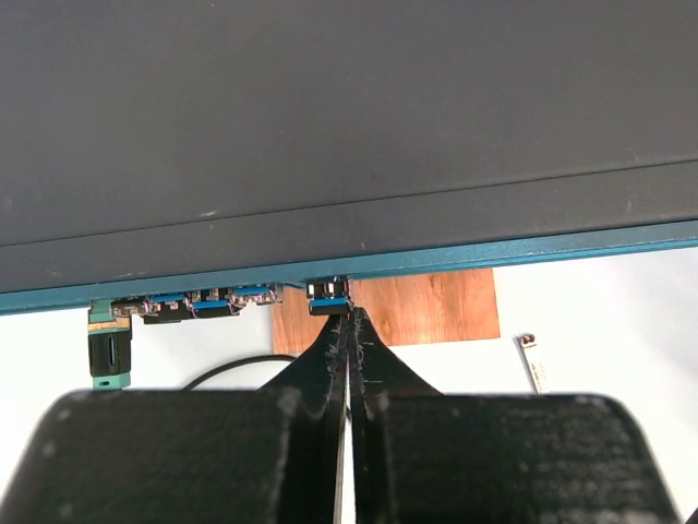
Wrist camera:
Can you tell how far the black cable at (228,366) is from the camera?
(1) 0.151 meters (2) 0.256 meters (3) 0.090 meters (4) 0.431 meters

4

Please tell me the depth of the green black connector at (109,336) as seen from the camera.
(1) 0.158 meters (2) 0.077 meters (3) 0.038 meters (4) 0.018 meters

1

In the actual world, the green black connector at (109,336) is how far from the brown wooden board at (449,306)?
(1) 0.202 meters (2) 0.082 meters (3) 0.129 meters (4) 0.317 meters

4

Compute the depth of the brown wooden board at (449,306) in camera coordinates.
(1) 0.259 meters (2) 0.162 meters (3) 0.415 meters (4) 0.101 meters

3

